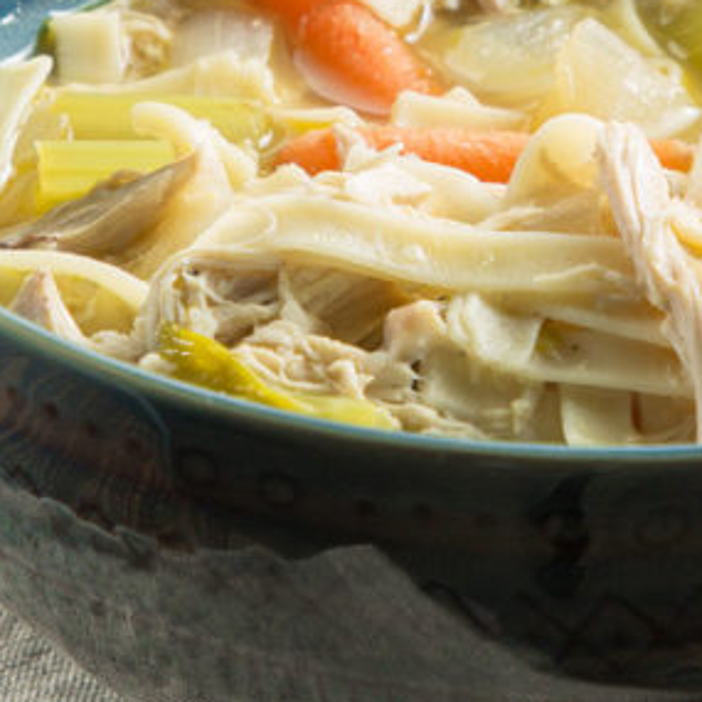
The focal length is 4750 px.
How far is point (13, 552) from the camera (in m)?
0.405
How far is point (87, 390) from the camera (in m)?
0.387
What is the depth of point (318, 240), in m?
0.415
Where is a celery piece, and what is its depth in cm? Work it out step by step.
Location: (252, 385)
Endpoints: (158, 346), (392, 427)
Size in pixels = √((392 − 158)² + (427 − 346)²) = 248 px
Real size ≈ 2.1 cm
Depth = focal length × real size ÷ size in pixels = 4750 × 2.1 ÷ 248 = 40.2 cm
